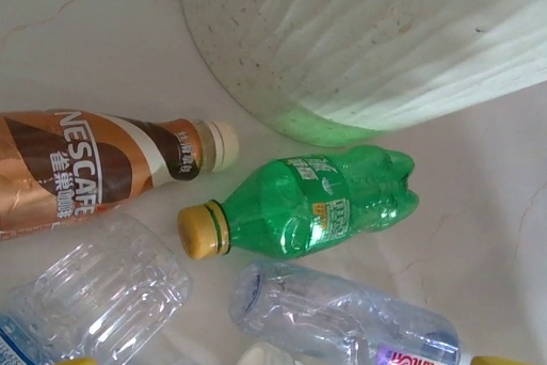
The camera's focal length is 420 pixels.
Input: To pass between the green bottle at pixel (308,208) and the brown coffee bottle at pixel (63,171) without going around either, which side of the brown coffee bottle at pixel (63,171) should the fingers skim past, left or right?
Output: right
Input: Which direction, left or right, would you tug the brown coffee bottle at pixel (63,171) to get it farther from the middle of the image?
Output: left
